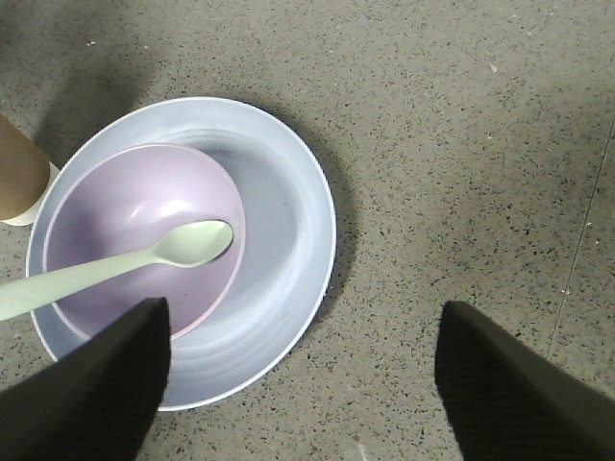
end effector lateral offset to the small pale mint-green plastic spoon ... 3.2 in to the left
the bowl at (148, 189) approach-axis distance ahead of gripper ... 9.2 in
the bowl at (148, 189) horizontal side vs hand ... left
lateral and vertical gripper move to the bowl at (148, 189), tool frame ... 4.6 in to the left, 1.6 in down
